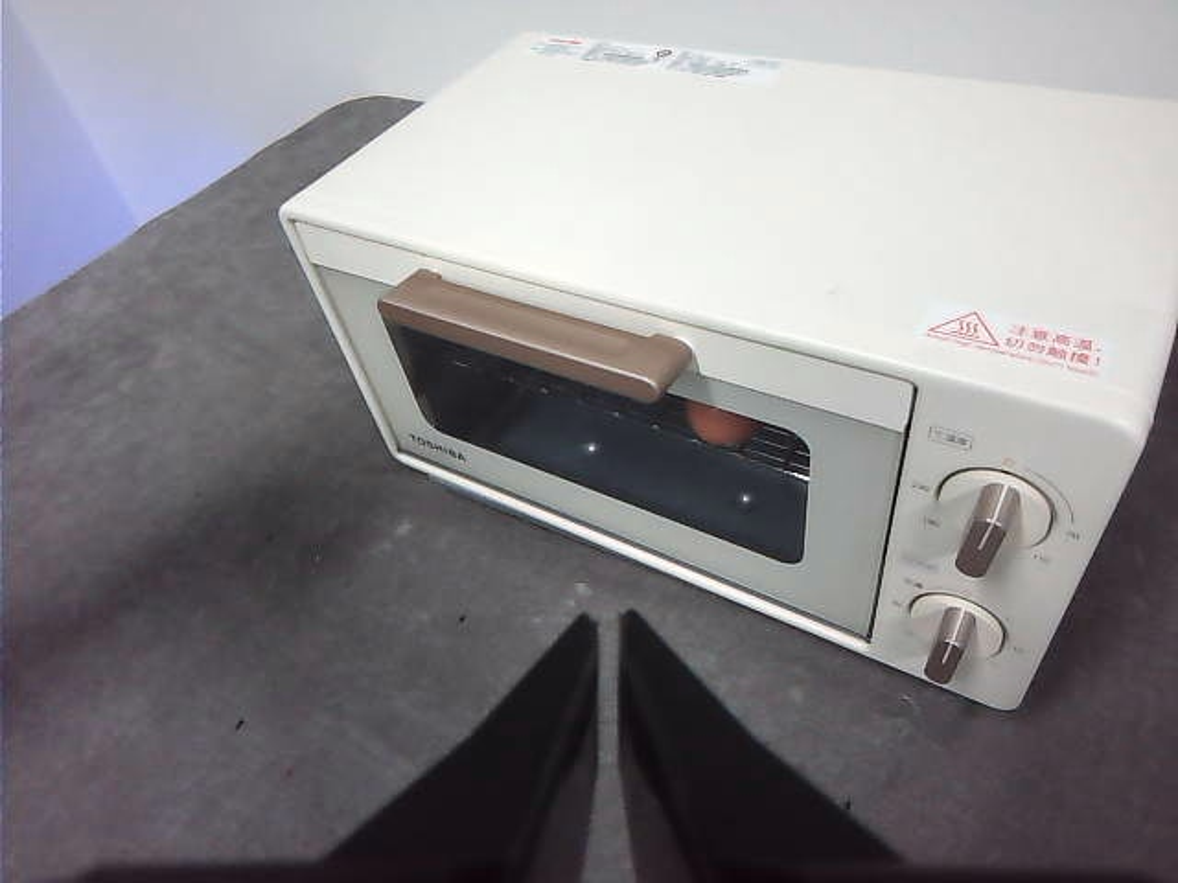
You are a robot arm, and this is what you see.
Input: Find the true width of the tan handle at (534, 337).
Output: about 0.025 meters
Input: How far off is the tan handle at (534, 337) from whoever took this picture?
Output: about 0.325 meters
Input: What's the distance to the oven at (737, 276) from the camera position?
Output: about 0.309 meters
